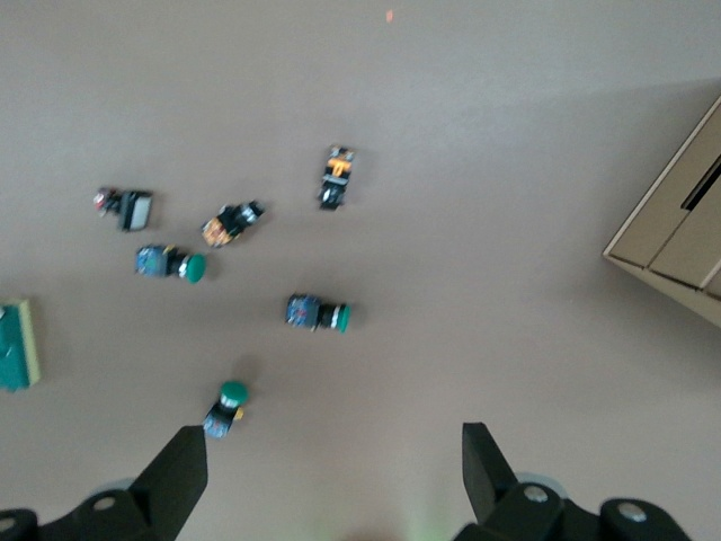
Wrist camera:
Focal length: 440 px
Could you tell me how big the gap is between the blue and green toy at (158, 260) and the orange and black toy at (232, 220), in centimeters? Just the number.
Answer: 1.9
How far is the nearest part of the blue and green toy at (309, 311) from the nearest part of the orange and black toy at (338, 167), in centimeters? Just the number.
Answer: 11.3
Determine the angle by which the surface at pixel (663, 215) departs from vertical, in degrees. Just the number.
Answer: 0
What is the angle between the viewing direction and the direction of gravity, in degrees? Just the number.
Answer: 14
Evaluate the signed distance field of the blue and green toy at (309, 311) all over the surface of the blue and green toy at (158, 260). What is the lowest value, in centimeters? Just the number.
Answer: 11.2
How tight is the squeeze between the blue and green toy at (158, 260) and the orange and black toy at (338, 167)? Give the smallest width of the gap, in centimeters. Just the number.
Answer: 16.3
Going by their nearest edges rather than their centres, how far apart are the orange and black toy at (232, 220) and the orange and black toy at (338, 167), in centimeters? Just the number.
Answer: 7.0
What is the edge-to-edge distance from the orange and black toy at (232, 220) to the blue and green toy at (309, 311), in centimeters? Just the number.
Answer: 10.1
